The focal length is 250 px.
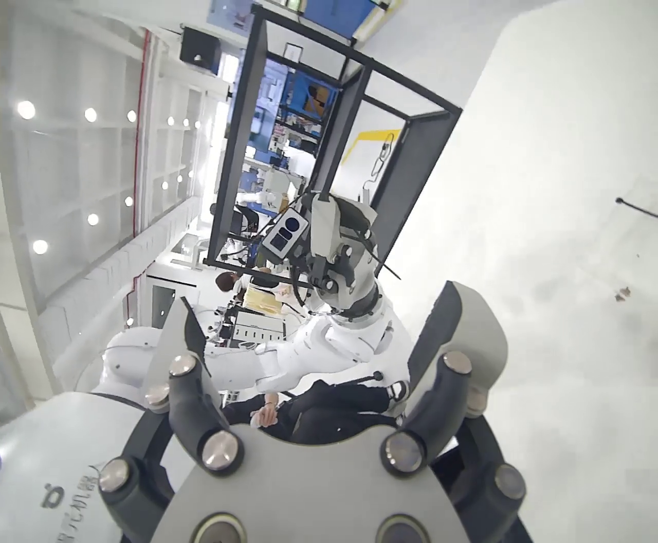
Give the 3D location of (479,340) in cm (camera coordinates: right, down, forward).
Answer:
(5.1, 2.2, 7.9)

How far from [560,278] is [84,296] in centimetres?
465.2

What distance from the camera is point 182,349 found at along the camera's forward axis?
8.5 cm

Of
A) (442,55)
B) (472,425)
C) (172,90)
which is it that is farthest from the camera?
(172,90)

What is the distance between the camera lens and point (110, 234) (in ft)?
12.814

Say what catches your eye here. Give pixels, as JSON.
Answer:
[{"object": "tie", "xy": [387, 268]}]

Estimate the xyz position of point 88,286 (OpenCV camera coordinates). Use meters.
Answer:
(-3.232, 0.166, 3.350)

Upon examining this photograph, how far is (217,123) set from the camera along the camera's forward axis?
485.4 centimetres

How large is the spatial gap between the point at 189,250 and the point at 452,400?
5.713 m

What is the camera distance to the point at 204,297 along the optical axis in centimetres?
473.2

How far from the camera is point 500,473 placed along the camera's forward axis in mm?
62

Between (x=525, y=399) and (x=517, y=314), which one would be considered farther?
(x=517, y=314)

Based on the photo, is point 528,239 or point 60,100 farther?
point 60,100

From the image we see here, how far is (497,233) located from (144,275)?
558.5 cm

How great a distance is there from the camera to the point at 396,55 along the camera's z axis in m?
2.408

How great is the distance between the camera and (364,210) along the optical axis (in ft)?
0.635

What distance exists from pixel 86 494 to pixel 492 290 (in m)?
0.522

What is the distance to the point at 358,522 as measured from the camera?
0.157ft
